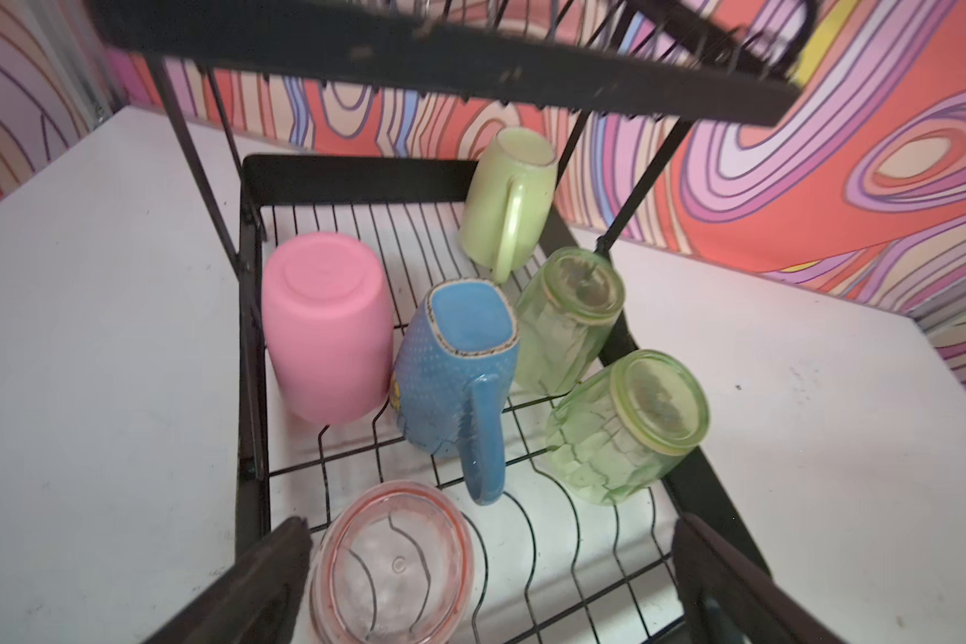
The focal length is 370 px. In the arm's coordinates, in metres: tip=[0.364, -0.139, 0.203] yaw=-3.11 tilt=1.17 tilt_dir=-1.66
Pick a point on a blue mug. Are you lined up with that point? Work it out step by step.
Blue mug: at (455, 367)
Spot straight below the gripper: (409, 610)
Gap right in the image ≈ 0.001 m
Gap up in the image ≈ 0.088 m
Image right, in the arm's axes = (cos(yaw), sin(yaw)) = (cos(-3.11), sin(-3.11)) = (-1.000, -0.032)
Image up, in the arm's axes = (-sin(yaw), cos(yaw)) = (0.032, -1.000)
Move = gap right × image right + gap up × image up = 0.001 × (-1.000, -0.032) + 0.088 × (0.032, -1.000) = (0.002, -0.088) m
Goal = tip + move = (0.364, -0.139) + (0.002, -0.088) = (0.366, -0.227) m
Distance to move = √(0.002² + (-0.088)²) = 0.088 m
Lined up (within 0.02 m)? 0.088 ≥ 0.02, so no
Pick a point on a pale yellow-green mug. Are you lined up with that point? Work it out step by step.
Pale yellow-green mug: at (514, 182)
Spot straight below the gripper: (409, 610)
Gap right in the image ≈ 0.040 m
Gap up in the image ≈ 0.262 m
Image right, in the arm's axes = (cos(yaw), sin(yaw)) = (cos(-3.11), sin(-3.11)) = (-1.000, -0.032)
Image up, in the arm's axes = (-sin(yaw), cos(yaw)) = (0.032, -1.000)
Move = gap right × image right + gap up × image up = 0.040 × (-1.000, -0.032) + 0.262 × (0.032, -1.000) = (-0.032, -0.263) m
Goal = tip + move = (0.364, -0.139) + (-0.032, -0.263) = (0.332, -0.402) m
Distance to move = √((-0.032)² + (-0.263)²) = 0.265 m
Lined up (within 0.02 m)? 0.265 ≥ 0.02, so no
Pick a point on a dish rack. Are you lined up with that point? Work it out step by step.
Dish rack: at (573, 599)
Spot straight below the gripper: (409, 610)
Gap right in the image ≈ 0.104 m
Gap up in the image ≈ 0.006 m
Image right, in the arm's axes = (cos(yaw), sin(yaw)) = (cos(-3.11), sin(-3.11)) = (-1.000, -0.032)
Image up, in the arm's axes = (-sin(yaw), cos(yaw)) = (0.032, -1.000)
Move = gap right × image right + gap up × image up = 0.104 × (-1.000, -0.032) + 0.006 × (0.032, -1.000) = (-0.104, -0.009) m
Goal = tip + move = (0.364, -0.139) + (-0.104, -0.009) = (0.260, -0.148) m
Distance to move = √((-0.104)² + (-0.009)²) = 0.104 m
Lined up (within 0.02 m)? 0.104 ≥ 0.02, so no
